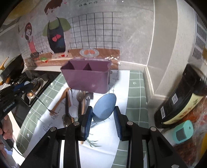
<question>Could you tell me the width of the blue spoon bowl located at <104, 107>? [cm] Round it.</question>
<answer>3cm or so.</answer>
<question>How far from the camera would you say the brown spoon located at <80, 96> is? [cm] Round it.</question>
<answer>The camera is 31cm from the brown spoon located at <80, 96>.</answer>
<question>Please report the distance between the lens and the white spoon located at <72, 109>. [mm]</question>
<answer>I'd say 267mm.</answer>
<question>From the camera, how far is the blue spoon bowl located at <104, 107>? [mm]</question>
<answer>The camera is 112mm from the blue spoon bowl located at <104, 107>.</answer>
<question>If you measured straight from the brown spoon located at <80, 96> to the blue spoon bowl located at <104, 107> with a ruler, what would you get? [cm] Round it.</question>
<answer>I'd say 22cm.</answer>
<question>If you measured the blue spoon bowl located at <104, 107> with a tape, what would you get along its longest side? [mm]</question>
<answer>It comes to about 52mm.</answer>
